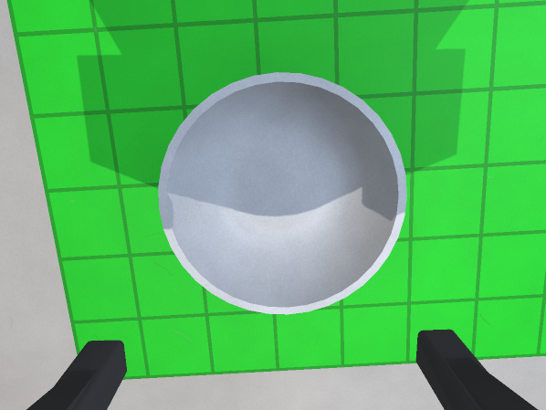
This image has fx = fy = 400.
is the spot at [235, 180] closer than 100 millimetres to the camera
Nope

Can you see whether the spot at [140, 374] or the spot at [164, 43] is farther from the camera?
The spot at [140, 374]

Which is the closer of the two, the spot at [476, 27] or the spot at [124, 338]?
The spot at [476, 27]

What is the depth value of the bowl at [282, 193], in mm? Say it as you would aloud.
One hundred sixty-seven millimetres

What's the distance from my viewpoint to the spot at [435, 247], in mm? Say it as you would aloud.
One hundred seventy-eight millimetres

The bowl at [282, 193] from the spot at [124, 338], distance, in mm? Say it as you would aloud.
One hundred two millimetres

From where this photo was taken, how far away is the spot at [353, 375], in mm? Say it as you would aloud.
One hundred ninety-six millimetres

